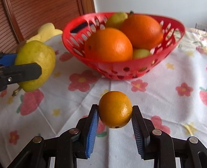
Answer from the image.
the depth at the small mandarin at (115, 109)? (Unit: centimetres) approximately 10.4 centimetres
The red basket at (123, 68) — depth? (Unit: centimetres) approximately 17.4 centimetres
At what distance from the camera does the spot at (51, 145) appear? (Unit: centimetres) approximately 7.2 centimetres
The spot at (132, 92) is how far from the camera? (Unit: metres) approximately 0.229 metres
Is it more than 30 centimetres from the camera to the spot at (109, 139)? no
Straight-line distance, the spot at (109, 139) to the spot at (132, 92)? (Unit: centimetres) approximately 9.9 centimetres
